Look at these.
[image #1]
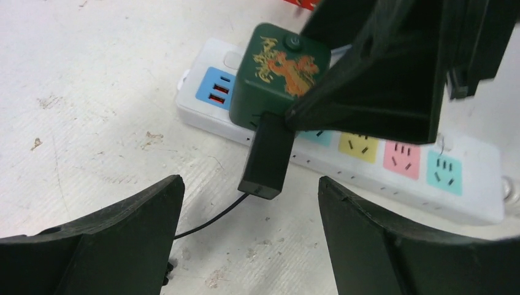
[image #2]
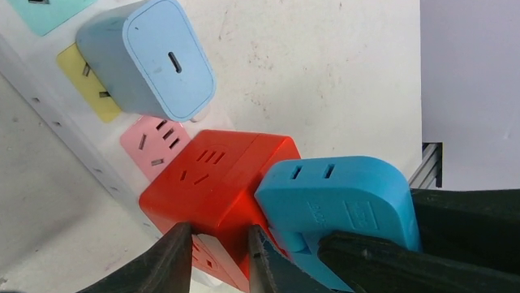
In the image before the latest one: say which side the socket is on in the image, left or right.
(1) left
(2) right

2

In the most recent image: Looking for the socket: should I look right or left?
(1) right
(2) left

2

